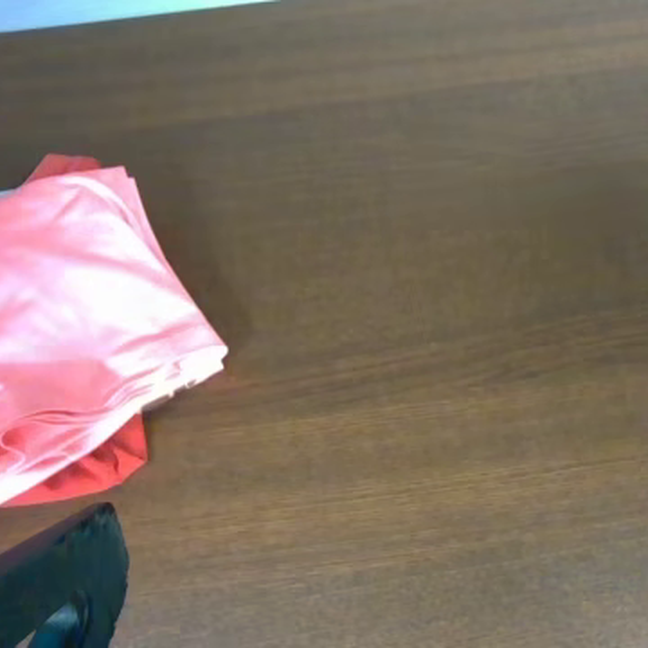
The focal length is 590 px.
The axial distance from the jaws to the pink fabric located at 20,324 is 223 mm.
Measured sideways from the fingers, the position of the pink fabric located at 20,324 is 221 mm to the left.
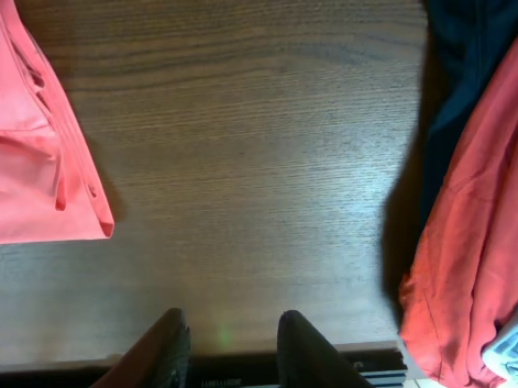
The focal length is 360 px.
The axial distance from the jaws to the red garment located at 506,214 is 132 mm.
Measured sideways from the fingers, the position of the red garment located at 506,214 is 176 mm to the right.
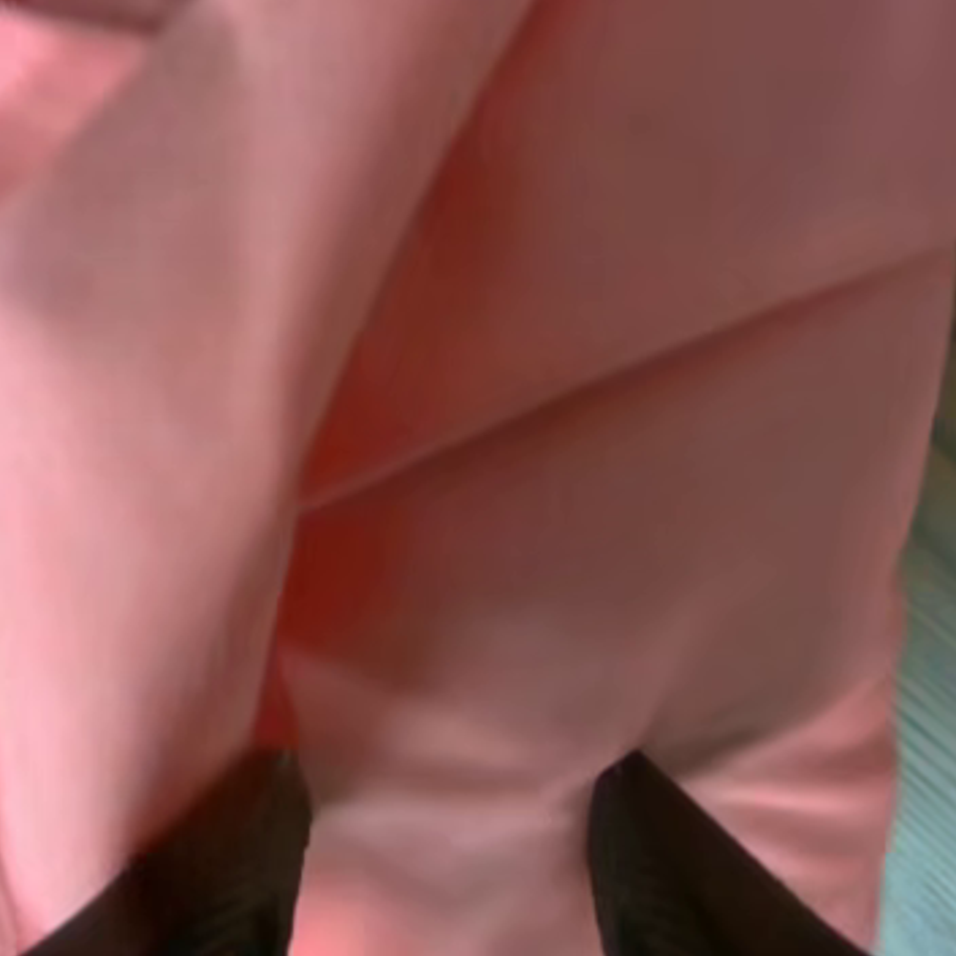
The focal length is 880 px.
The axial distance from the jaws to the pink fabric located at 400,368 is 49 mm.
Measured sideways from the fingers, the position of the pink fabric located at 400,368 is 6 mm to the left.
